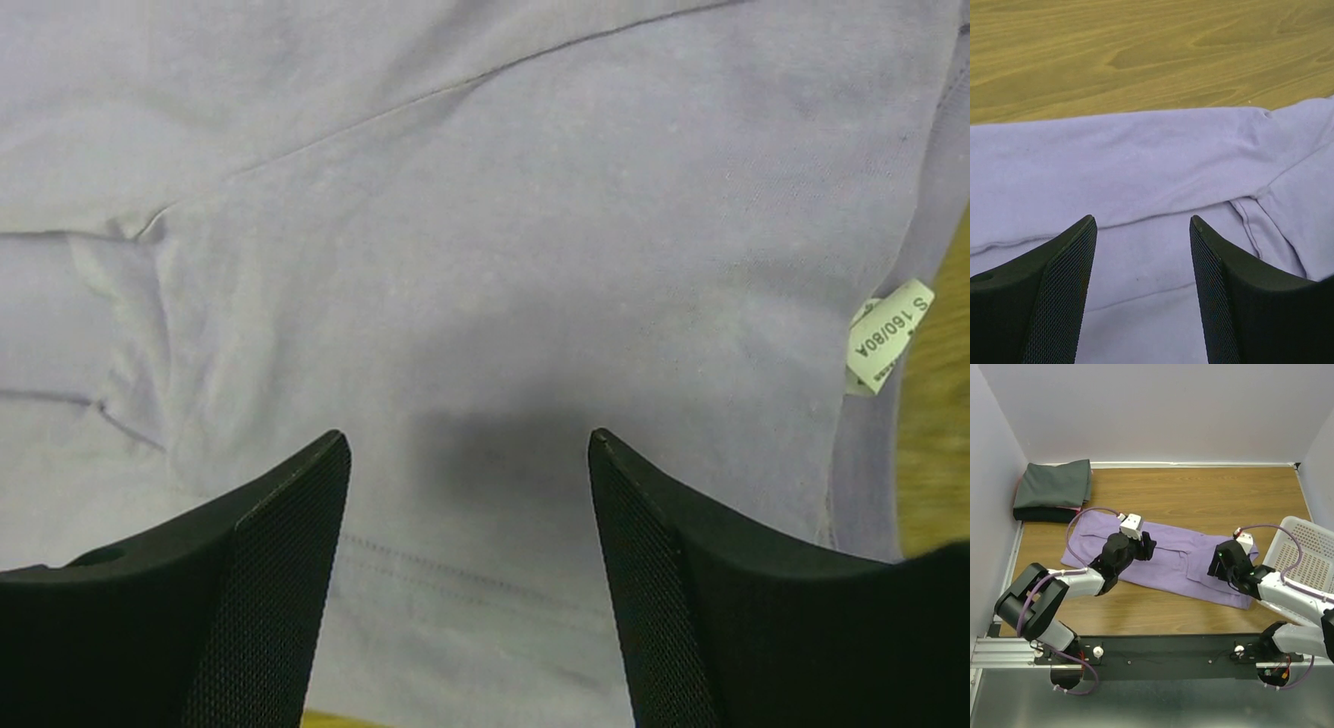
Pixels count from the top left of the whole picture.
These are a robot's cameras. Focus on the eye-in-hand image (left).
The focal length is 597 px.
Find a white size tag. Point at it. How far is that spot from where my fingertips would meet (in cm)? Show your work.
Where the fingertips would meet: pixel (464, 445), depth ≈ 14.9 cm
White size tag: pixel (887, 334), depth ≈ 15.0 cm
Forward = object depth - fingertip depth = 15.0 - 14.9 = 0.1 cm
Right of the fingertips ≈ 10.7 cm
Down from the fingertips ≈ -2.8 cm
Straight-line distance = sqrt(forward^2 + right^2 + down^2) = sqrt(0.1^2 + 10.7^2 + (-2.8)^2) = 11.1 cm
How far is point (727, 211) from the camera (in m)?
0.154
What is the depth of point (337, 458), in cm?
14.0
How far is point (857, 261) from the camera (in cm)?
14.9
